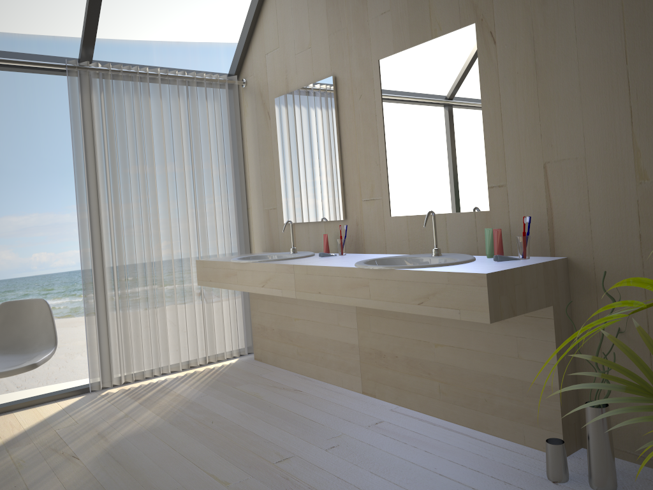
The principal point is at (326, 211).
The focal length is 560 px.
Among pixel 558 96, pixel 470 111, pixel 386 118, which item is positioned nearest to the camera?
pixel 558 96

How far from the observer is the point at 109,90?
3.67 m

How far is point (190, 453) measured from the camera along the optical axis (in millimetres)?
2522

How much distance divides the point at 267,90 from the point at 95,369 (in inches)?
85.2

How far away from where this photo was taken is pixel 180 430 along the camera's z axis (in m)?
2.82

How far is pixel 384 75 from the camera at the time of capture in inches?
121

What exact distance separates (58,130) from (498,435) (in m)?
12.8

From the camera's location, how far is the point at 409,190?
2.98 metres

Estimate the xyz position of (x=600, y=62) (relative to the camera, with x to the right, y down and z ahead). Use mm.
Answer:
(1039, -565, 2142)

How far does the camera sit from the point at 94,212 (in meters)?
3.59

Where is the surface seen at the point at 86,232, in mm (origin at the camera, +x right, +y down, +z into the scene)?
(-1500, 134, 3528)

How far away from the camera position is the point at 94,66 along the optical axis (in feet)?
11.9

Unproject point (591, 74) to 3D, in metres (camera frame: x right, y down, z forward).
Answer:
(1.02, -0.52, 2.17)

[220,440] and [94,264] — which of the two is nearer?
[220,440]

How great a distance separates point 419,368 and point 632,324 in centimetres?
104

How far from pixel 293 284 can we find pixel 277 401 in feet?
2.36

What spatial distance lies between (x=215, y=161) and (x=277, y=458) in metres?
2.28

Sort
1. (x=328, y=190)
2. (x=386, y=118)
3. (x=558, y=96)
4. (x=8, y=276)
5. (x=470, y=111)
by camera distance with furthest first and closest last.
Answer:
(x=8, y=276)
(x=328, y=190)
(x=386, y=118)
(x=470, y=111)
(x=558, y=96)

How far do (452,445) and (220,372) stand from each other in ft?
6.25

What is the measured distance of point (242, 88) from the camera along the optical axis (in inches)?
169

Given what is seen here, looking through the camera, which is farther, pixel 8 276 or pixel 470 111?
pixel 8 276

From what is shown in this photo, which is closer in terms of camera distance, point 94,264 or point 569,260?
point 569,260

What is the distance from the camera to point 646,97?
2017 millimetres
